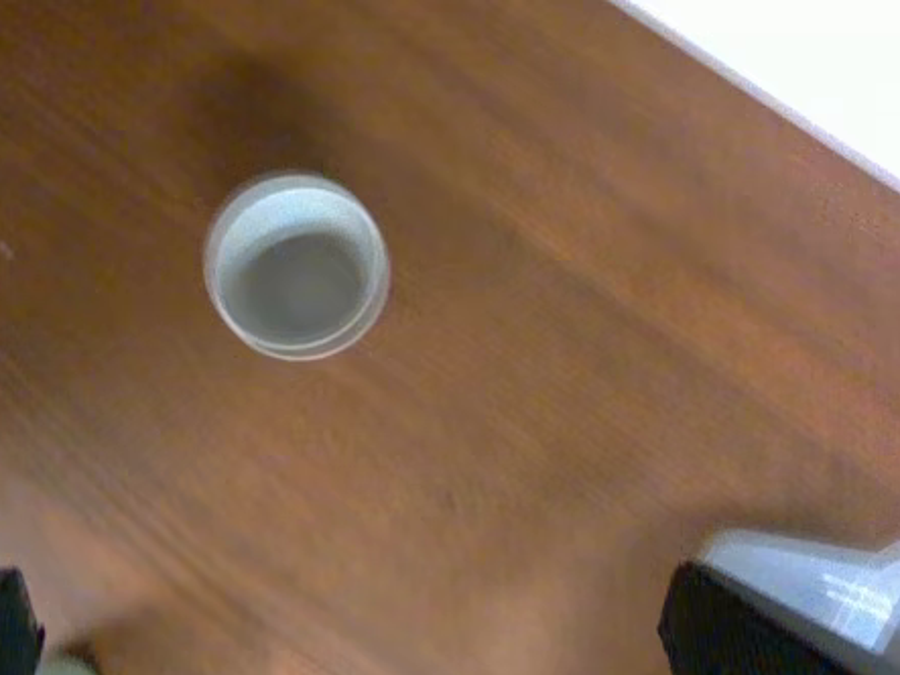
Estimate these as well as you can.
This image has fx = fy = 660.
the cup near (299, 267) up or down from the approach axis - Down
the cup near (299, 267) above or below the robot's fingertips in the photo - Above
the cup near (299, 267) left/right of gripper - Left
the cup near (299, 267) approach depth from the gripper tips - 29.0cm
